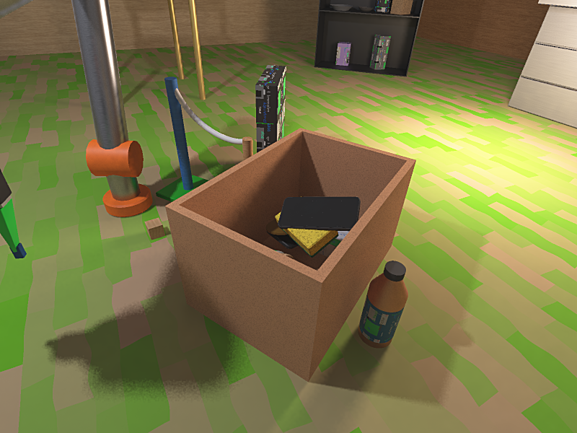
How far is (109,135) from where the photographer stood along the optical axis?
733mm

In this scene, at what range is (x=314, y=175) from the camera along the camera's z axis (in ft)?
2.541

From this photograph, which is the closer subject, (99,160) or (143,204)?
(99,160)

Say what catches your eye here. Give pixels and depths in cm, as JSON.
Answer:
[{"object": "cube", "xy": [155, 229], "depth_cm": 74.8}, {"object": "bottle", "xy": [384, 306], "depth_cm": 49.9}, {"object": "box", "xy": [270, 106], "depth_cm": 78.7}, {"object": "phone", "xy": [319, 213], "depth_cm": 58.5}]

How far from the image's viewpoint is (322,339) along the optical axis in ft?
1.593

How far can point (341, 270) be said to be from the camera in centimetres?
43.8

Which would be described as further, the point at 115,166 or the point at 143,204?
the point at 143,204

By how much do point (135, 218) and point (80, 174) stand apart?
0.310 m

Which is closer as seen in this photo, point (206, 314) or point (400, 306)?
point (400, 306)

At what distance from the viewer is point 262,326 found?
1.651 feet

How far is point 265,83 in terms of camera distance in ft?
2.535

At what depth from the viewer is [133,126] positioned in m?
1.278

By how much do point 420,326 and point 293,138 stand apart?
442 mm

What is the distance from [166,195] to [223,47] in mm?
2146

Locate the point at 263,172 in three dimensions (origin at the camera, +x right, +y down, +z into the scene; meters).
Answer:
(-0.049, -0.087, 0.657)

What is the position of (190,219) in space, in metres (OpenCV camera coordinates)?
(-0.138, 0.005, 0.468)

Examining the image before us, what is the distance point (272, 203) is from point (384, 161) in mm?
249

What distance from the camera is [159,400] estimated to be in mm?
479
